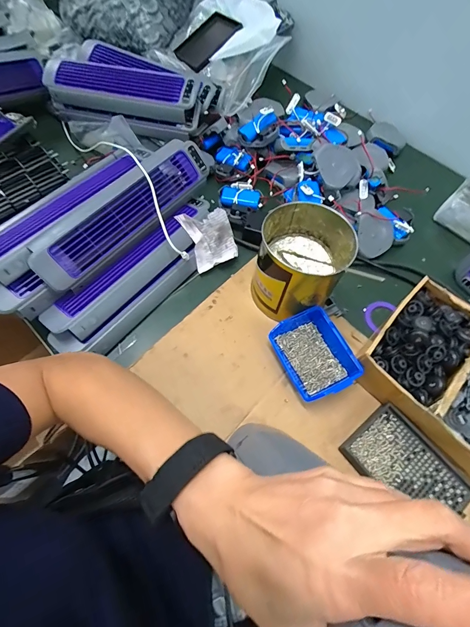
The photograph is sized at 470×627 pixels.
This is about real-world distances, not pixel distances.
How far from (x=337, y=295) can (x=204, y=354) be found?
230 millimetres

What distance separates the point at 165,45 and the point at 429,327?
0.714 metres

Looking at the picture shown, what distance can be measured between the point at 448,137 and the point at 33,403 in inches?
51.69

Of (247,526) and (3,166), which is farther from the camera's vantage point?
(3,166)

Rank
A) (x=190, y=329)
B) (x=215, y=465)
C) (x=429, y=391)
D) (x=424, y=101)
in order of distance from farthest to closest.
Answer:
(x=424, y=101), (x=190, y=329), (x=429, y=391), (x=215, y=465)

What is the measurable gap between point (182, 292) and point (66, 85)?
0.425 m

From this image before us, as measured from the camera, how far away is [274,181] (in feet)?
1.858

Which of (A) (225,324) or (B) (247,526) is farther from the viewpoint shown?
(A) (225,324)

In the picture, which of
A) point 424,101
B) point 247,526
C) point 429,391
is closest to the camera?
point 247,526

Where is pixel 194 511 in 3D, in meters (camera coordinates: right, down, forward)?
(-0.024, 0.117, 0.188)

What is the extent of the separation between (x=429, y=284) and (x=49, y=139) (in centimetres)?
68.3

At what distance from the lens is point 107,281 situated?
43.6 centimetres

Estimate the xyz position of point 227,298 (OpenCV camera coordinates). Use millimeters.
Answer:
(-11, -22, 487)

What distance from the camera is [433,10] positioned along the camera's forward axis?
2.707 feet

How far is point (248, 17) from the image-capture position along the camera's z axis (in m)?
0.601

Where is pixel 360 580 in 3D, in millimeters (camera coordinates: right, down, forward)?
(49, 104, 123)

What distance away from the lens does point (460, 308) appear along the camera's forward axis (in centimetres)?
43.1

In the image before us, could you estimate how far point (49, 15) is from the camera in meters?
0.566

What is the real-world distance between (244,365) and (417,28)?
1.046 m

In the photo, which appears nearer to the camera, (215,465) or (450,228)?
(215,465)

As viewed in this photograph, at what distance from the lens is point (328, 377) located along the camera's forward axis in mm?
424

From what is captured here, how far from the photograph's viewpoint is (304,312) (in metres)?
0.434

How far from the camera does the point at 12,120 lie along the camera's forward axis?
48.6 cm
